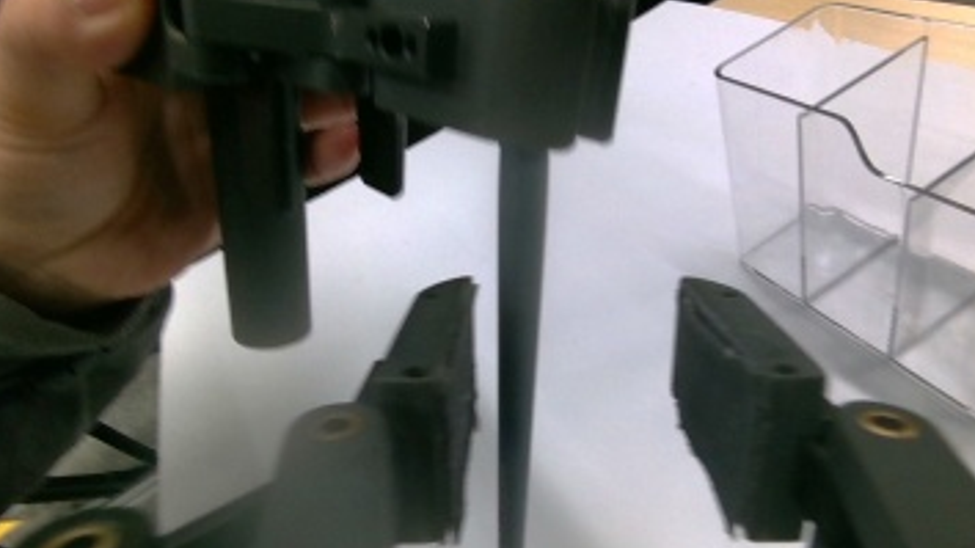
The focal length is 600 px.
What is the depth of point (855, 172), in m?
0.189
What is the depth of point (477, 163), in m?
0.442
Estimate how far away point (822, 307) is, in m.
0.249
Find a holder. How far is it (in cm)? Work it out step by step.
Pixel: (871, 95)
Edges: (913, 17), (913, 373)
Span in the image = 373 − 17 = 356 px
Real span ≈ 12.6 cm
Depth = focal length × real span / span in the image = 600 × 12.6 / 356 = 21.2 cm
